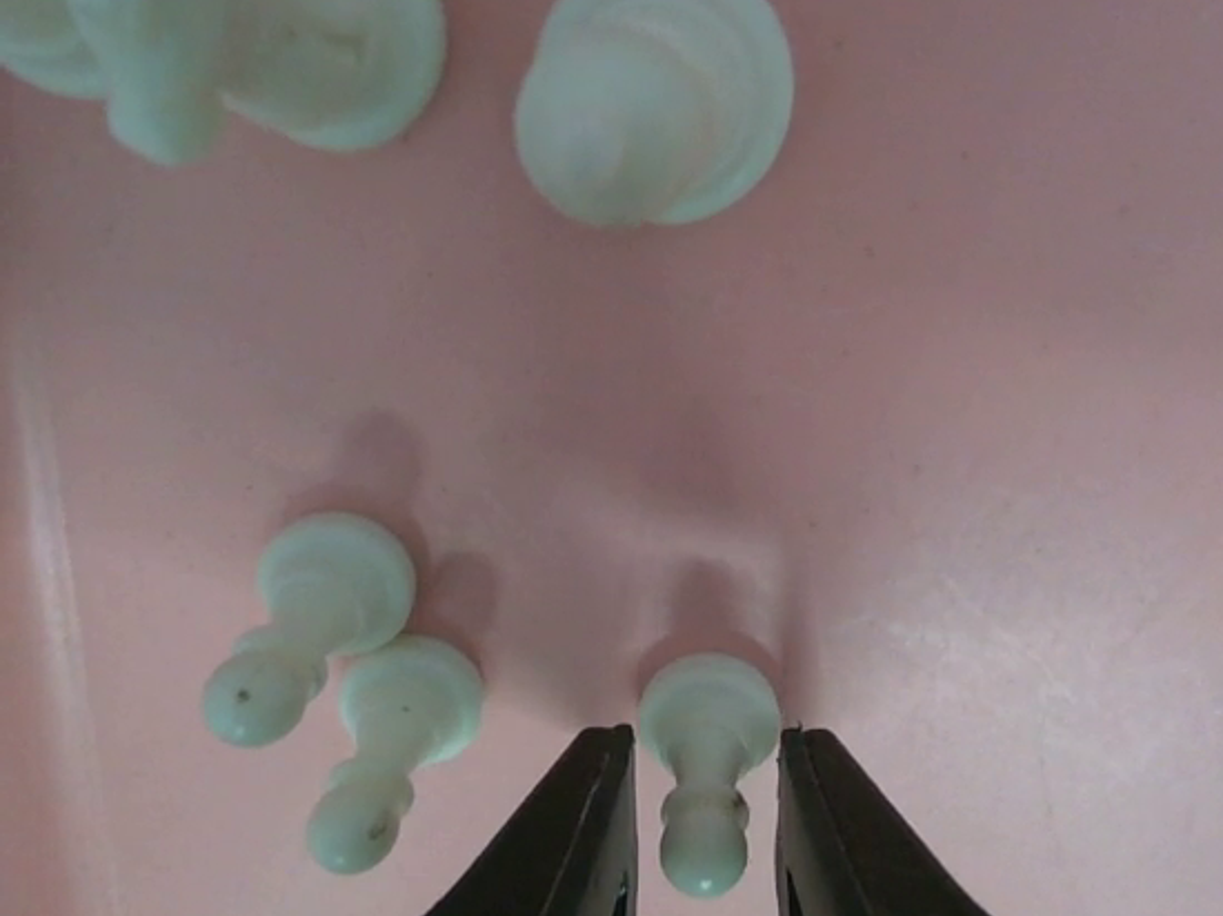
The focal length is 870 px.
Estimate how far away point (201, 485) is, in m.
0.089
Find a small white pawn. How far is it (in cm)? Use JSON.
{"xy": [708, 714], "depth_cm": 9.3}
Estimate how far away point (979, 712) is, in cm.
9.9
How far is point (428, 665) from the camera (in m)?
0.094
